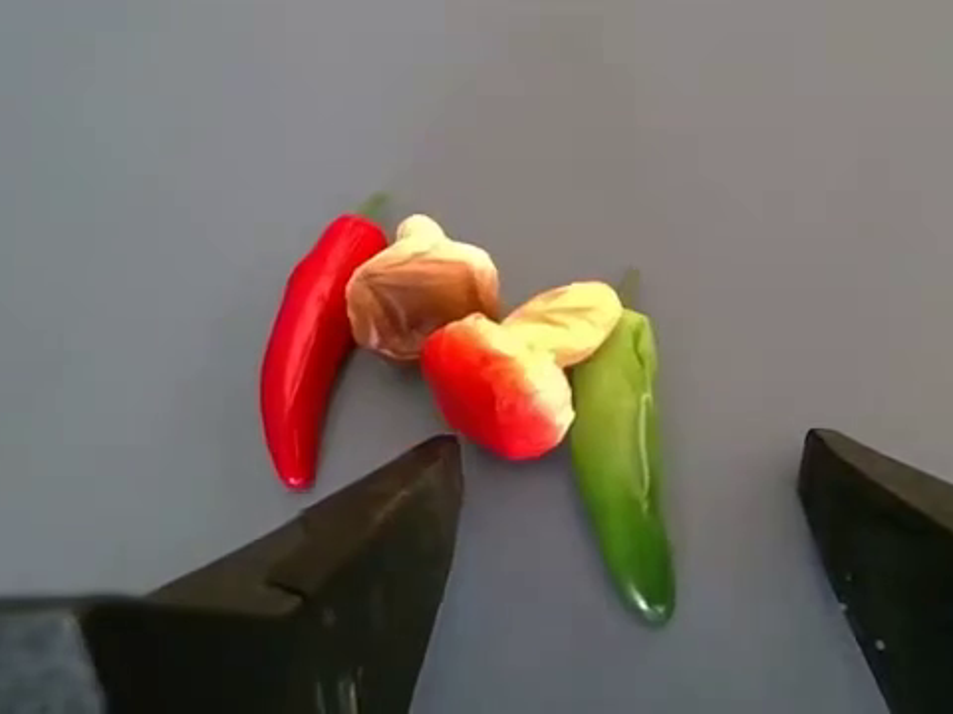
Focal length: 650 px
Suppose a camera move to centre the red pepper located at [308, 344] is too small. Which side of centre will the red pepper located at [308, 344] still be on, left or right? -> left
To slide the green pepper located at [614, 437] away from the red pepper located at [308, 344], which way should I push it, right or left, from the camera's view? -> right
